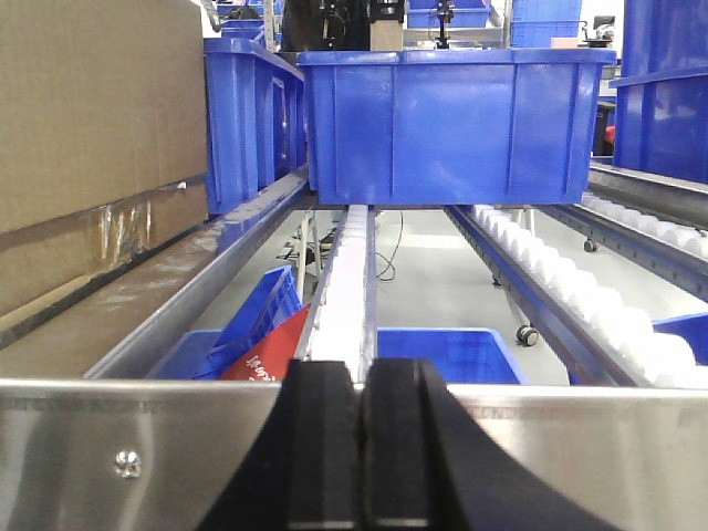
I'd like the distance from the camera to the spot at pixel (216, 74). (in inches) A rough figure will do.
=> approximately 21 inches
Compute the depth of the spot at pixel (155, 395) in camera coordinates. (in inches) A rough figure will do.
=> approximately 7 inches
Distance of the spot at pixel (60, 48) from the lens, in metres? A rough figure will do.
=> approximately 0.29 metres
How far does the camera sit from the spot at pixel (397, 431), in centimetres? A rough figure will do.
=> approximately 9 centimetres
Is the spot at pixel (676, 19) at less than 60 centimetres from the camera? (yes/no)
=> no
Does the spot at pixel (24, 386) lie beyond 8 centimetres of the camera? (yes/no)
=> yes
